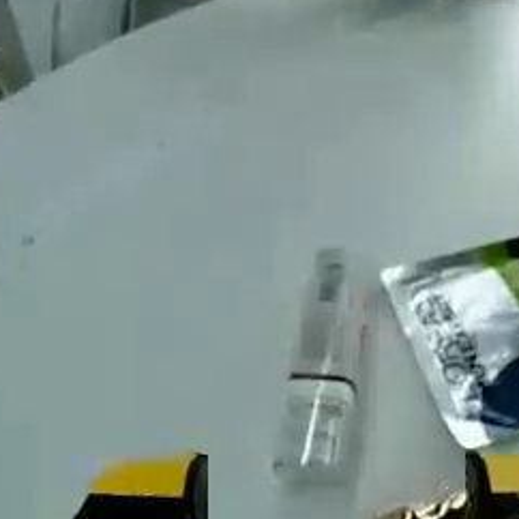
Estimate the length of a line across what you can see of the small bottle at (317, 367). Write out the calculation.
Real span ≈ 3.0 cm
Opposite edges: (291, 362), (359, 375)
Span in pixels = √((359 - 291)² + (375 - 362)²) = 69 px
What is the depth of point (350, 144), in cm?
37.5
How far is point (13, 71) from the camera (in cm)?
193.6
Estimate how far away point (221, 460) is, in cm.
19.0
